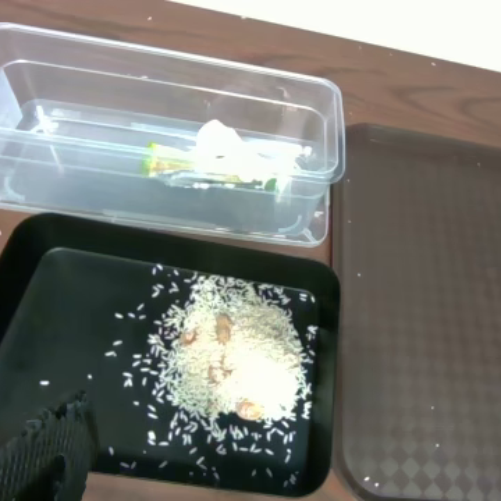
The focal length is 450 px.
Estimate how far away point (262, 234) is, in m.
0.442
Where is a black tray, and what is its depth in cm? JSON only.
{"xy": [80, 269], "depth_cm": 39.1}
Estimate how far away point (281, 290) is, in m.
0.419
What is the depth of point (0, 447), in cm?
6.9
